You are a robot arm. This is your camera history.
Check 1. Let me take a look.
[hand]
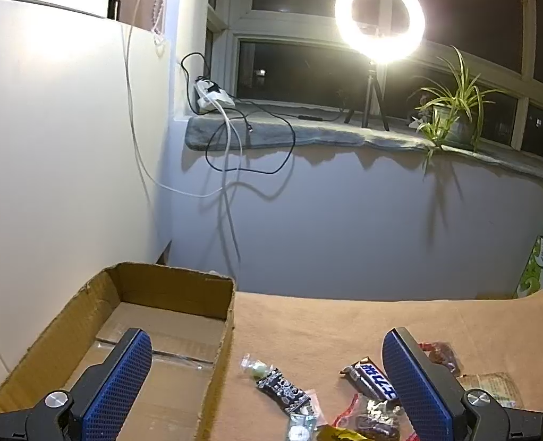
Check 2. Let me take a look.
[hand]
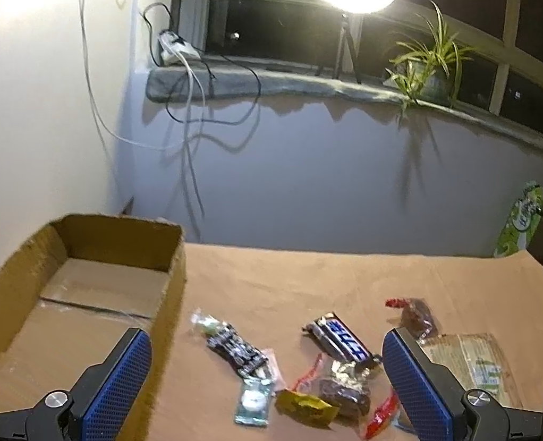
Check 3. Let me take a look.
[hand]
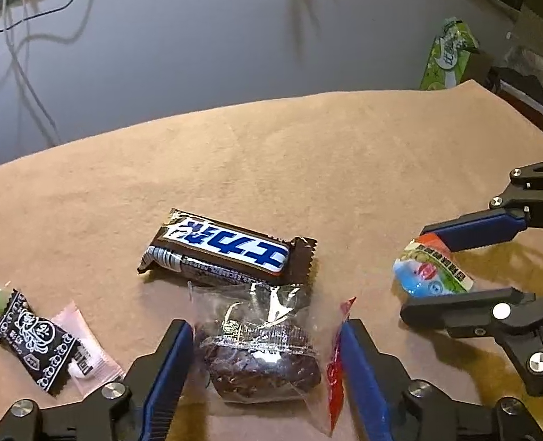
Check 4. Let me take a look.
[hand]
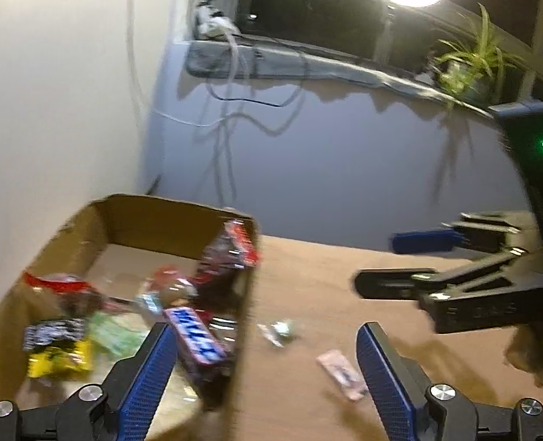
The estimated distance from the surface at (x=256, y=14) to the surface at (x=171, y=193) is 0.95 m.
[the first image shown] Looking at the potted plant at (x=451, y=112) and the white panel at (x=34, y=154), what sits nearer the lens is the white panel.
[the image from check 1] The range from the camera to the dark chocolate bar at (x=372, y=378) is 0.29 m.
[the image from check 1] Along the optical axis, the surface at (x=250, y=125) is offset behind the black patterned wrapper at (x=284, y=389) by 0.45 m.
